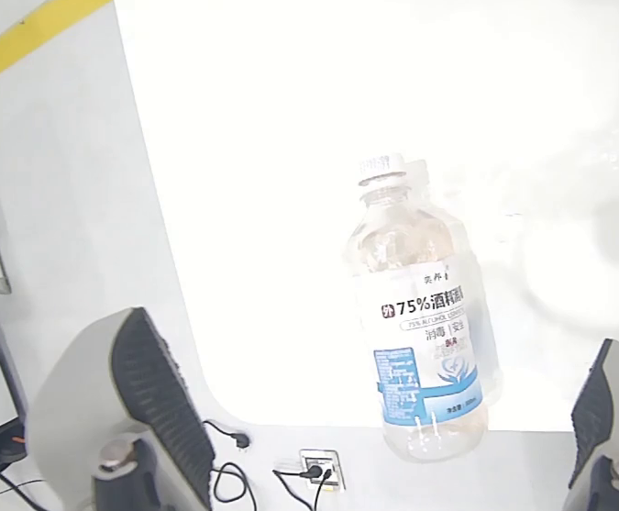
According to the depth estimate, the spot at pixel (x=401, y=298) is twenty-three centimetres from the camera.
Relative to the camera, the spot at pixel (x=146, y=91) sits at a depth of thirty-nine centimetres.
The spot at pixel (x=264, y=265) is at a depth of thirty-five centimetres.
